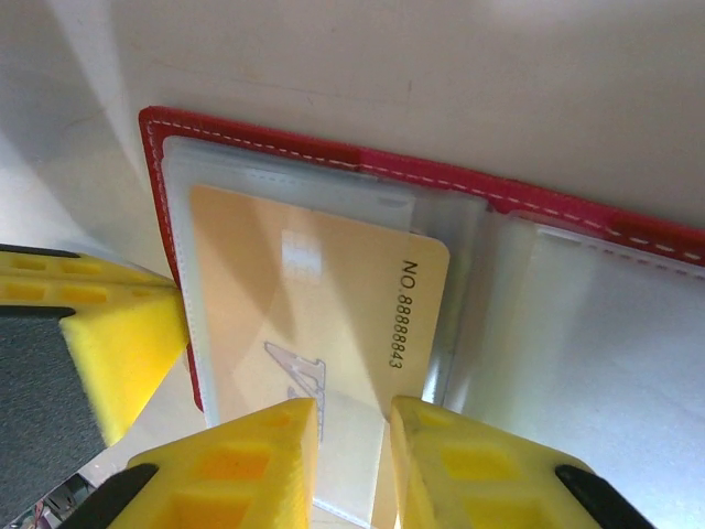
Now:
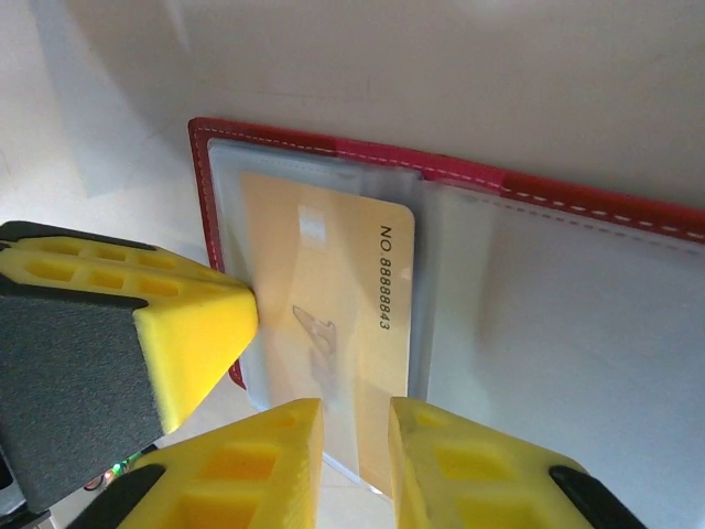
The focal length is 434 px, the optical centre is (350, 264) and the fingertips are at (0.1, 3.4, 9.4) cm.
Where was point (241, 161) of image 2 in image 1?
[213, 169]
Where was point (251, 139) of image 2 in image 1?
[232, 141]
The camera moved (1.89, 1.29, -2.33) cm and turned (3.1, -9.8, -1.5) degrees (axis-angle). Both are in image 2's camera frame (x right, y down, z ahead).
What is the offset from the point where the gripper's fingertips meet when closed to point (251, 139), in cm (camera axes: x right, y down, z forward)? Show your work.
Same point in image 1: (232, 141)
Lens distortion: small
With the camera's turn undone = (232, 141) rotated by (-3.1, 9.8, 1.5) degrees = (313, 167)
Parallax in x = 313 - 251 = 62 px
Pixels from centre = 313 - 350 = -37 px
Depth = (focal length * move right - pixels from centre * move ahead) / parallax = (434 * 1.89 - (-37) * (-2.33)) / 62 = (820.26 - 86.21) / 62 = 734.05 / 62 = 11.8 cm
Right of the camera = (x - centre x) * depth / focal length = (251 - 350) * 11.8 / 434 = -2.7 cm
Down from the camera = (y - centre y) * depth / focal length = (139 - 264) * 11.8 / 434 = -3.4 cm
Offset = (right, down, depth) - fingertips = (-2.7, -3.4, 11.8) - (0.1, 3.4, 9.4) = (-2.8, -6.8, 2.4) cm
Between the fingers? no
